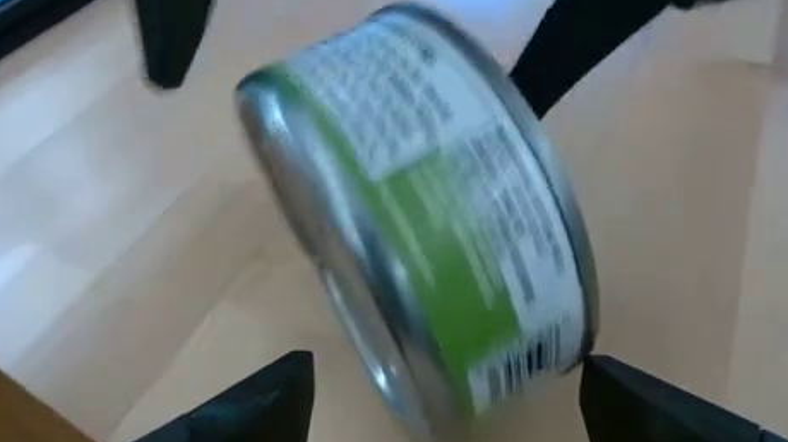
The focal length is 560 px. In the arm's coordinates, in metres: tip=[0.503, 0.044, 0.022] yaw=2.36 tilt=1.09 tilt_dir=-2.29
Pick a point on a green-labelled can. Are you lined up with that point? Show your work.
Green-labelled can: pixel (432, 261)
Going straight down, the gripper lands at: (437, 377)
Error right in the image ≈ 0.001 m
Error up in the image ≈ -0.002 m
Image right, in the arm's axes = (cos(yaw), sin(yaw)) = (cos(2.36), sin(2.36)) = (-0.710, 0.704)
Image up, in the arm's axes = (-sin(yaw), cos(yaw)) = (-0.704, -0.710)
Move = error right × image right + error up × image up = 0.001 × (-0.710, 0.704) + (-0.002) × (-0.704, -0.710) = (0.001, 0.002) m
Goal = tip + move = (0.503, 0.044) + (0.001, 0.002) = (0.504, 0.046) m
Distance to move = √(0.001² + 0.002²) = 0.002 m
Lined up (within 0.02 m)? 0.002 < 0.02, so yes
